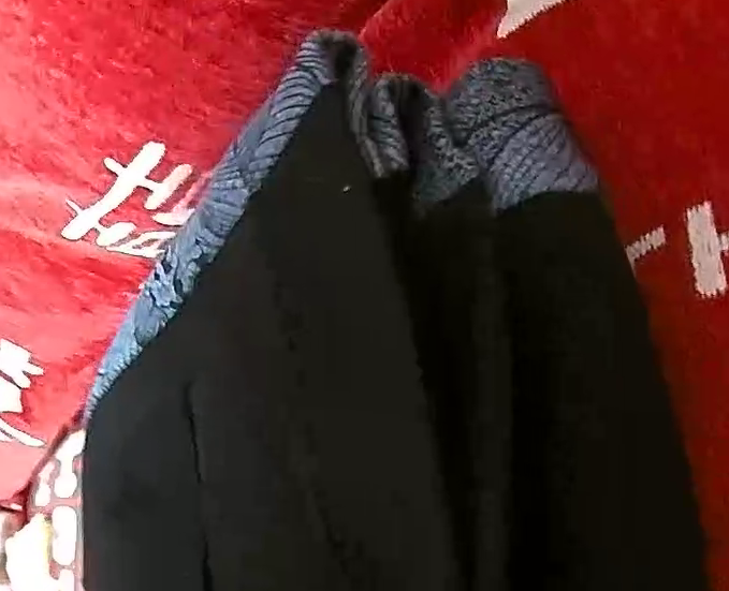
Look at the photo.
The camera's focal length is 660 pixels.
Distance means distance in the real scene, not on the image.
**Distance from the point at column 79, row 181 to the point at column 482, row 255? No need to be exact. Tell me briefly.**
Just about 32cm.

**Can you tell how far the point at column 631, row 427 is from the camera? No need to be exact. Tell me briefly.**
About 12cm.

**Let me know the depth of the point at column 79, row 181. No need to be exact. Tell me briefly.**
Around 38cm.

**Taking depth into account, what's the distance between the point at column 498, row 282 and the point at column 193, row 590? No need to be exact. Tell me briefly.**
Somewhere around 15cm.

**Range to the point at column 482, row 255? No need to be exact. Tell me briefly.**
Somewhere near 14cm.

